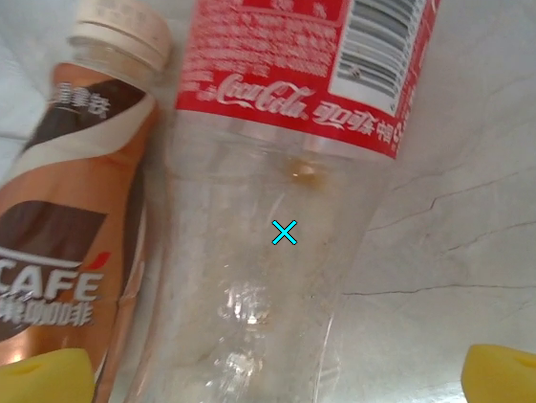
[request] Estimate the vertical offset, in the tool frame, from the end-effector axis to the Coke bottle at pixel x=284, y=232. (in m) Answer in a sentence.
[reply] Aligning the fingers with the Coke bottle at pixel x=284, y=232, as seen in the wrist camera, takes a vertical move of 0.006 meters up.
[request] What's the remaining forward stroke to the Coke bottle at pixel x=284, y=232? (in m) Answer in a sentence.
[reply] In the gripper's forward direction, the gap from the tips to the Coke bottle at pixel x=284, y=232 measures 0.059 meters.
